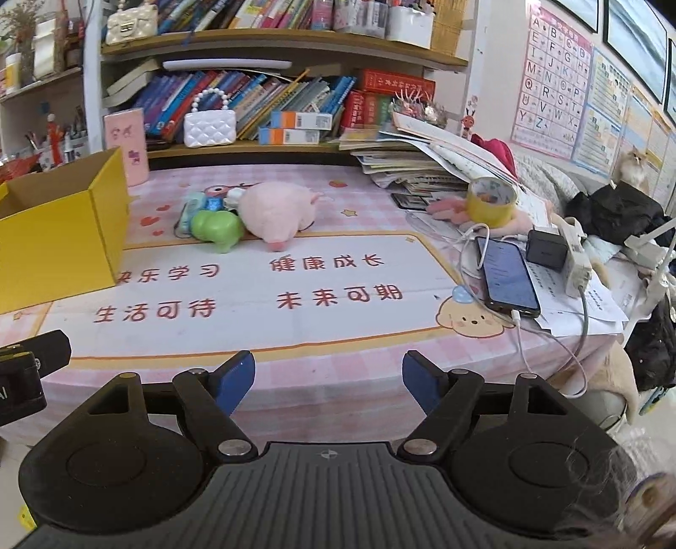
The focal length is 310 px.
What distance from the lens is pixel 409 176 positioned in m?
0.589

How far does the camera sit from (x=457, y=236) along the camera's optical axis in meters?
0.472

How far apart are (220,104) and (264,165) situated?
0.199 metres

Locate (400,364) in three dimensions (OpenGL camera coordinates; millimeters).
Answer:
(63, -72, -262)

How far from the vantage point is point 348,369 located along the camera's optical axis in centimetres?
25.4

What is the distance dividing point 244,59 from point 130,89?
285 millimetres

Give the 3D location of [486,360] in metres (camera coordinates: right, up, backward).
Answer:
(0.155, -0.077, -0.273)

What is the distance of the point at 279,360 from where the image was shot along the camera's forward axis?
25.4 cm

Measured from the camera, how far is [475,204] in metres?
0.448

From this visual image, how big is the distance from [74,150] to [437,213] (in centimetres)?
94.1

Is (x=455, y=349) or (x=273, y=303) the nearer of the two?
(x=455, y=349)

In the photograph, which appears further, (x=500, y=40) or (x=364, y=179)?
(x=500, y=40)

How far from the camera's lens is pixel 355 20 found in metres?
0.517

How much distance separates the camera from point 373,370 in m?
0.255

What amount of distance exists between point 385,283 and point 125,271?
12.20 inches

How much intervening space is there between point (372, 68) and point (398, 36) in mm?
228

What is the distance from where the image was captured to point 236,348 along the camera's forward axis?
0.847ft

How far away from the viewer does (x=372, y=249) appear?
1.349ft

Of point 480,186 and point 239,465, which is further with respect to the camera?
point 480,186

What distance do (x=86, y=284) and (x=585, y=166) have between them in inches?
78.15

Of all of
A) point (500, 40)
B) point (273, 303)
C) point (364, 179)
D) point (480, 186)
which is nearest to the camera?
point (273, 303)

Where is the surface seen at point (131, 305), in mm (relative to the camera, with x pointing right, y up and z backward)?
(-203, -25, -282)

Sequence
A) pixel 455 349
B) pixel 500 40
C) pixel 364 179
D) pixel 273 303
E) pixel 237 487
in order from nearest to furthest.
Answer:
pixel 237 487
pixel 455 349
pixel 273 303
pixel 364 179
pixel 500 40
